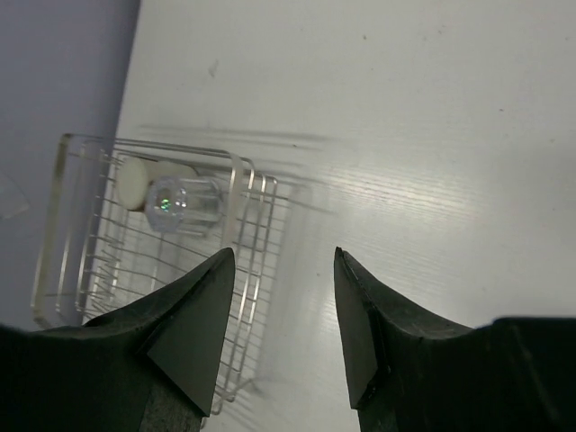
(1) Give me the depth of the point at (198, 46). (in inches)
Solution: Approx. 21.8 inches.
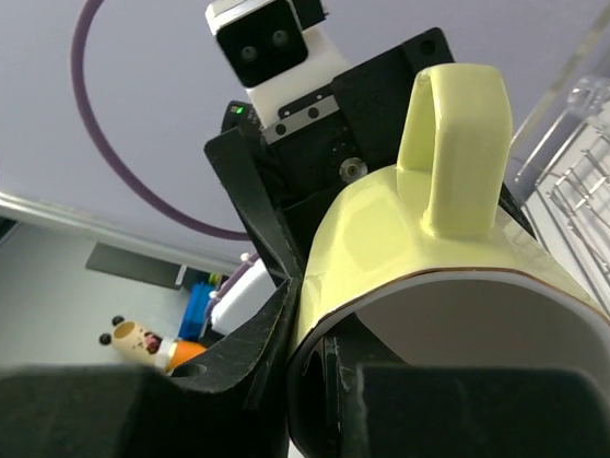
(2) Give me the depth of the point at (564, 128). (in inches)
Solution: Approx. 22.9 inches.
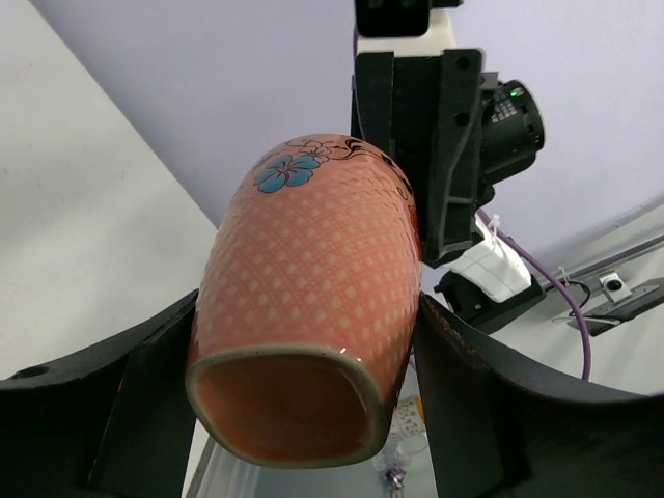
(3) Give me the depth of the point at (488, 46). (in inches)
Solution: Approx. 26.3 inches.
